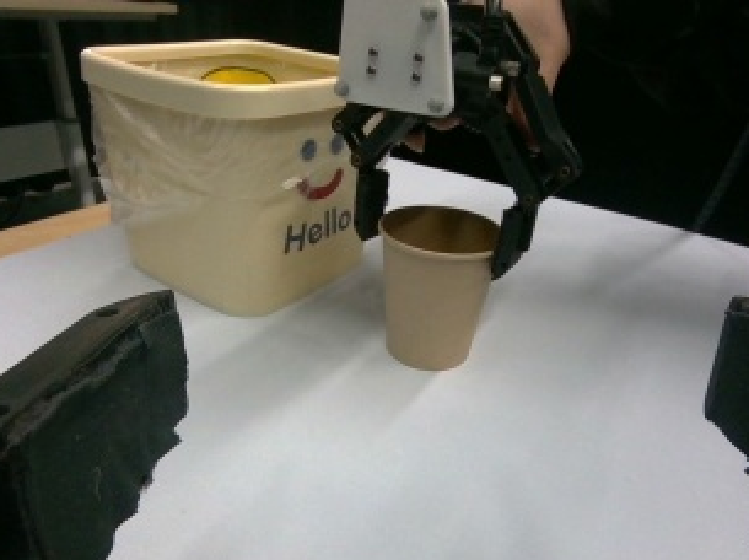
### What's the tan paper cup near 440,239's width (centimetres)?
Something like 5.8 centimetres.

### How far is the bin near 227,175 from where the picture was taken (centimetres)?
The camera is 30.6 centimetres from the bin near 227,175.

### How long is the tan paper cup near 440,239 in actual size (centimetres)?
Looks like 10.1 centimetres.

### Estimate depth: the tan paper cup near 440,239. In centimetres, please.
Its depth is about 34.3 centimetres.

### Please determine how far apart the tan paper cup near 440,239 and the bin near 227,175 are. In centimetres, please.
13.5 centimetres

